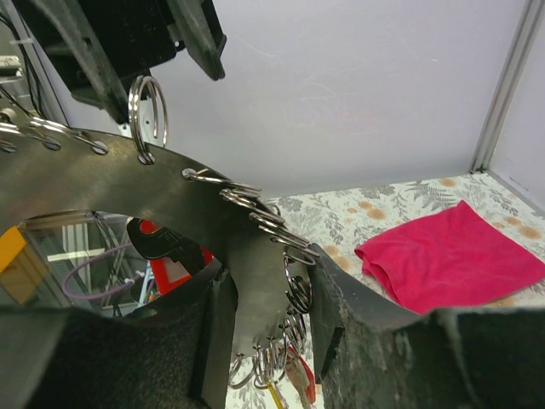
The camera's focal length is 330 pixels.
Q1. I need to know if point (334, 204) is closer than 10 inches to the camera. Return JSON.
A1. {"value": false}

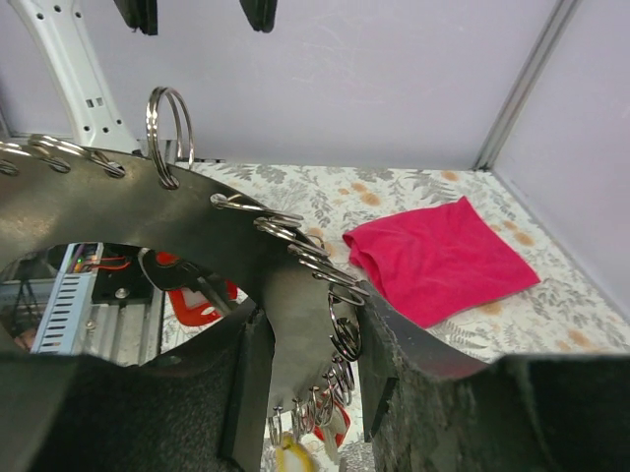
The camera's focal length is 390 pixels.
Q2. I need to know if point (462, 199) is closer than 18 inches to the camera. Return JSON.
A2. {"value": false}

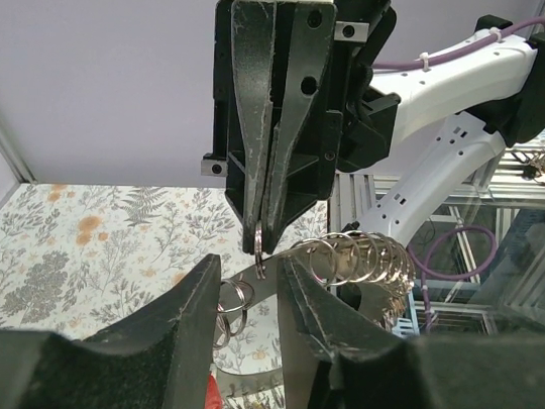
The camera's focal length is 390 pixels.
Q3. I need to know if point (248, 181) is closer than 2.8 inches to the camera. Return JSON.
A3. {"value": false}

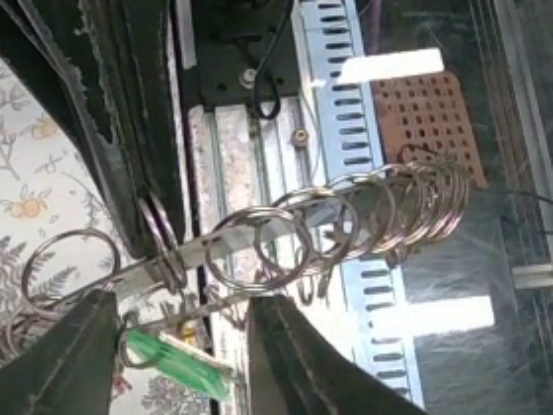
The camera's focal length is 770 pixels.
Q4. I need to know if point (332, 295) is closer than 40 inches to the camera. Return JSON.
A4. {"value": true}

